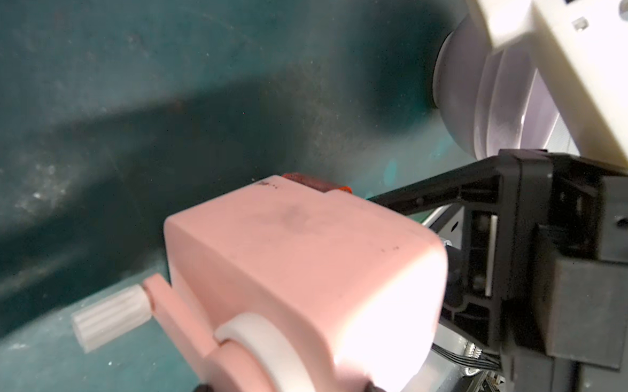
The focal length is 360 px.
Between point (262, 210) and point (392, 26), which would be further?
point (392, 26)

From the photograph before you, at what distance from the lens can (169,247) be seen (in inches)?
4.45

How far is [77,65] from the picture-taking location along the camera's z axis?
0.089 metres

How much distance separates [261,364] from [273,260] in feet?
0.082

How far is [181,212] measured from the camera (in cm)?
11.5

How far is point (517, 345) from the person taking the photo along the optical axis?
4.64 inches

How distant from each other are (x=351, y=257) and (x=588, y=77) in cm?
8.9

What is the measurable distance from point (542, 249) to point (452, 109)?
5.46 inches

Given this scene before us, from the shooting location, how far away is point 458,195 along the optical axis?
0.479 ft

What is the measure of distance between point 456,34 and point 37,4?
0.229 metres

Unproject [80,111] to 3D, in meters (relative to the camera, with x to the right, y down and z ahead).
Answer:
(-0.062, -0.021, 0.092)

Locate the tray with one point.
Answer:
[314, 180]

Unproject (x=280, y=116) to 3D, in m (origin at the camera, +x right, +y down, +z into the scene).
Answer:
(-0.014, -0.030, 0.147)

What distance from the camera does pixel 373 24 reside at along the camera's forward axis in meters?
0.178

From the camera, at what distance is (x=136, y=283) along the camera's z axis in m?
0.115

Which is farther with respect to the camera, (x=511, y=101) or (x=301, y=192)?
(x=511, y=101)

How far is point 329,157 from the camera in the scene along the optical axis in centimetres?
17.9

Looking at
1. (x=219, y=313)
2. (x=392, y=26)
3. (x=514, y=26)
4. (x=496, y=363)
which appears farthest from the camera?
(x=392, y=26)
